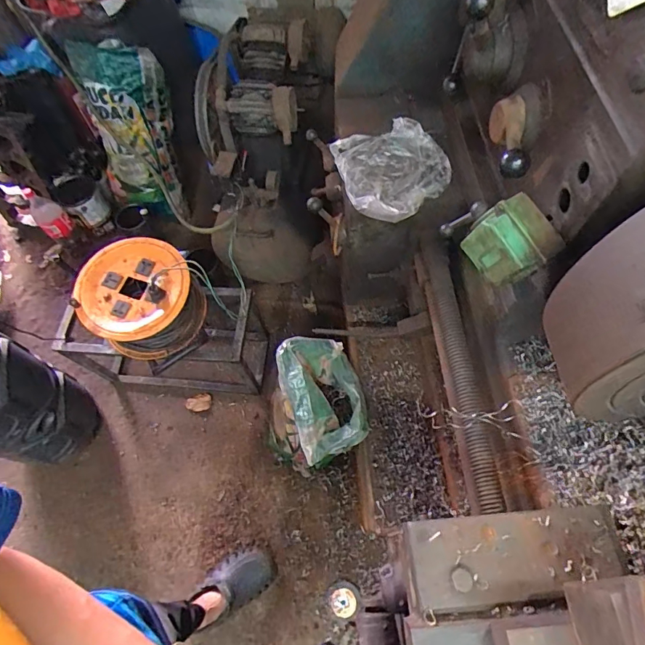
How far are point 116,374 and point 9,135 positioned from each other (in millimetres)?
852

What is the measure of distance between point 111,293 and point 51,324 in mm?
704

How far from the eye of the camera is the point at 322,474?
133.7 centimetres

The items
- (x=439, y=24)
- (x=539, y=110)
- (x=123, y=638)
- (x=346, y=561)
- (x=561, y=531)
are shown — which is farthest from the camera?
(x=346, y=561)

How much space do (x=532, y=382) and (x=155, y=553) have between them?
3.772ft

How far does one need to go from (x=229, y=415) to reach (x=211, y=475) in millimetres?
189

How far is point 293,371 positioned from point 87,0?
1155 millimetres

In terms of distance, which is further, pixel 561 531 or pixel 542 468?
pixel 542 468

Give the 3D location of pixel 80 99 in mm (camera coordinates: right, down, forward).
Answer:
(-774, -713, 1412)

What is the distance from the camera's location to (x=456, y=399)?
0.801m

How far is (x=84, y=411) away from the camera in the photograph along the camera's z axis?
4.555ft

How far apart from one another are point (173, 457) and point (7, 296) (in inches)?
35.40

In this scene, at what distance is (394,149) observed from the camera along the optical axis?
86.1cm

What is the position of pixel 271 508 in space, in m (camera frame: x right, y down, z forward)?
(-0.153, 0.557, 1.317)

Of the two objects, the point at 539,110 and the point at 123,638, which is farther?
the point at 539,110

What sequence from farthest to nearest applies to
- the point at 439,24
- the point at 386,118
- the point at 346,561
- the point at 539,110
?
the point at 346,561 > the point at 386,118 > the point at 439,24 > the point at 539,110

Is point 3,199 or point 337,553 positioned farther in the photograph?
point 3,199

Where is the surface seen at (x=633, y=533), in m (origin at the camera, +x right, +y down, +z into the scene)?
(0.402, 0.273, 0.570)

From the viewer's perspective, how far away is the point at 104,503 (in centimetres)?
134.7

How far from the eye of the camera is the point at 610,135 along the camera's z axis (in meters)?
0.472

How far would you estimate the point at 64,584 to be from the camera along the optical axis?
1.319 feet

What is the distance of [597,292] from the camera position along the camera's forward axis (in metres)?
0.386

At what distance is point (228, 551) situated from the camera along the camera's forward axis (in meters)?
1.278
